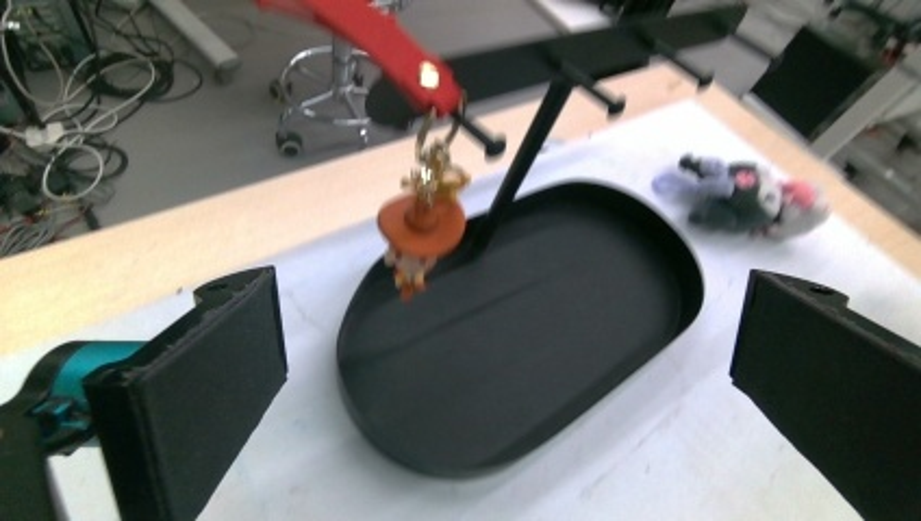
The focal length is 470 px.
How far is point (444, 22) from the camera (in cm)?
181.8
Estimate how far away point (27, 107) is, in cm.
109.3
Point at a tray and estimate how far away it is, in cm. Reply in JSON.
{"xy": [609, 359], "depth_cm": 34.0}
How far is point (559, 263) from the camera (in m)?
0.381
